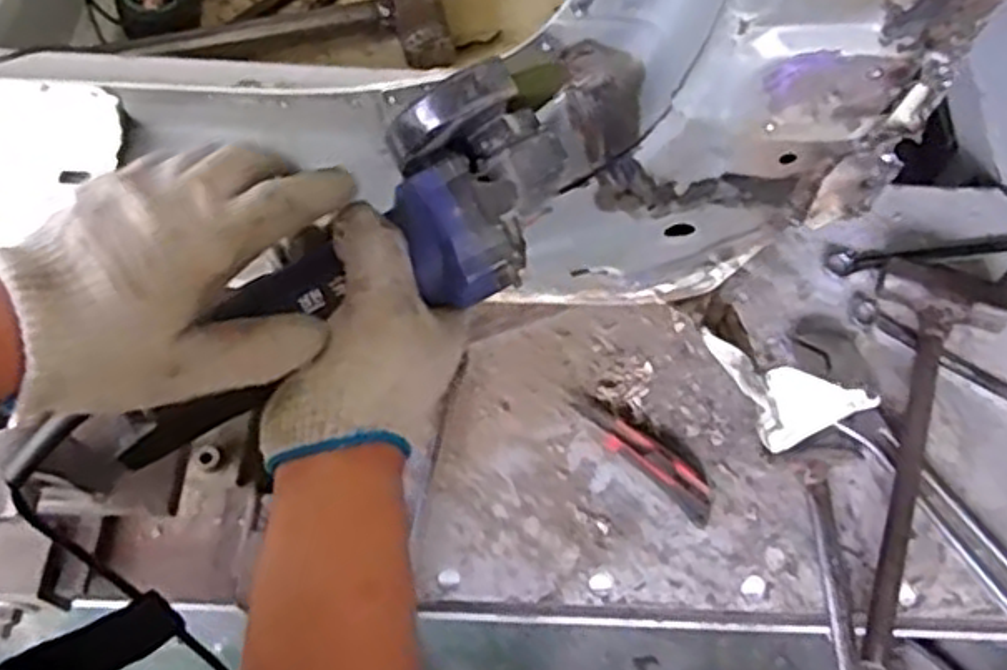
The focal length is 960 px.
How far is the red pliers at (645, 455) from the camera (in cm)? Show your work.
Opposite edges: (576, 396), (711, 511)
Actual size parallel to the image plane ≈ 18.2 cm
Size in pixels = sqrt((711 - 576)^2 + (511 - 396)^2) = 177 px
Depth = focal length * actual size / size in pixels = 960 * 18.2 / 177 = 98.7 cm
